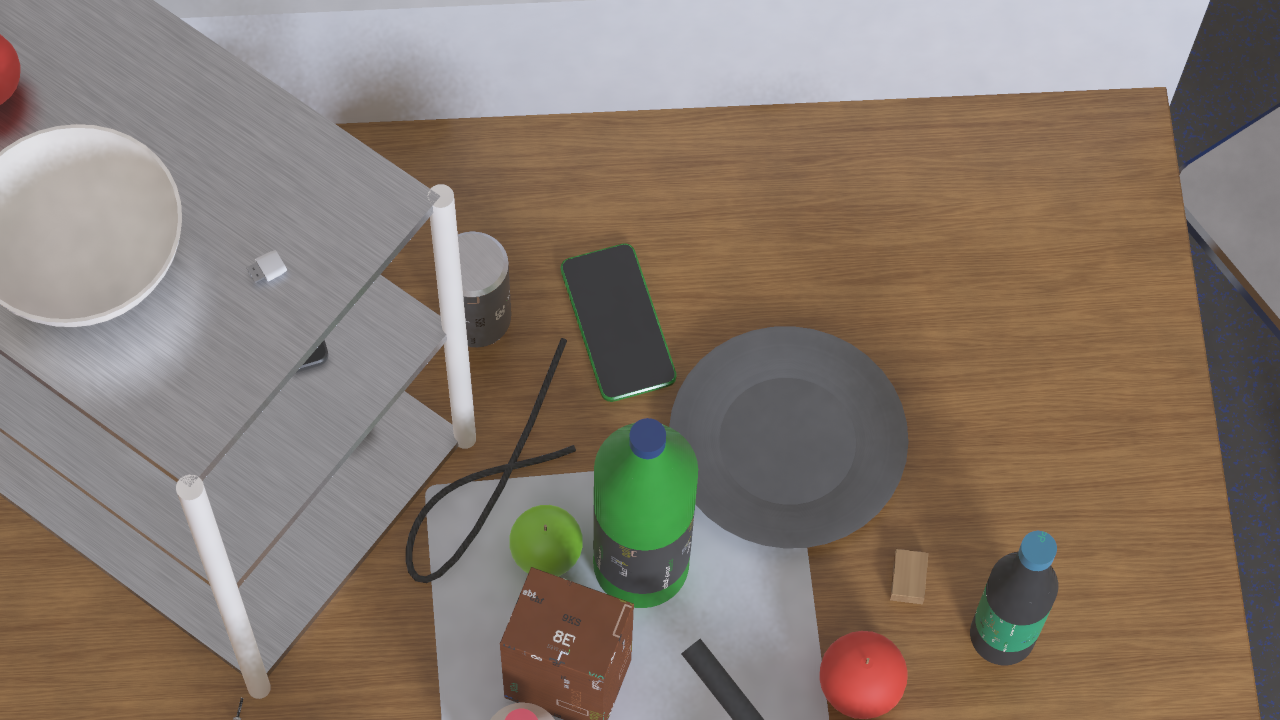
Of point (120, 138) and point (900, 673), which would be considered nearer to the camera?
point (120, 138)

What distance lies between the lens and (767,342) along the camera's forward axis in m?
2.748

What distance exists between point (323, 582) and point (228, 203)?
51.0 cm

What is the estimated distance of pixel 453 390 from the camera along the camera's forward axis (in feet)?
8.505

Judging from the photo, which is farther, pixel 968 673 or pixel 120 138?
pixel 968 673

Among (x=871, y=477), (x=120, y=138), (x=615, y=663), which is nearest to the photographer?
(x=120, y=138)

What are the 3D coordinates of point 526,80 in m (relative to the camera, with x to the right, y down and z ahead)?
(-0.108, -0.267, 2.793)

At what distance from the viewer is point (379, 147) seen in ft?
9.318

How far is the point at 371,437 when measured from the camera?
8.877ft

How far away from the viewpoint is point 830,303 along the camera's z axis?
2.782 m

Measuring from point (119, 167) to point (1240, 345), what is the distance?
190.9 centimetres

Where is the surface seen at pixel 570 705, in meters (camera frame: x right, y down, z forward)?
(-0.061, 0.303, 2.564)

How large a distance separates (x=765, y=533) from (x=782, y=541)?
0.057 ft

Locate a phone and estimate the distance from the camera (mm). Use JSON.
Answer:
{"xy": [618, 322], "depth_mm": 2761}

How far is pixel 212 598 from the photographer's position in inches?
103.96

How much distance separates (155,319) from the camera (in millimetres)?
2214

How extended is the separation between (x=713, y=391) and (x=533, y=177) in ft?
0.938

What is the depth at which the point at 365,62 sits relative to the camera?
8.998 feet

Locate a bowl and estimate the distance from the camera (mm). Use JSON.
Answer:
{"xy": [83, 224], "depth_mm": 2241}
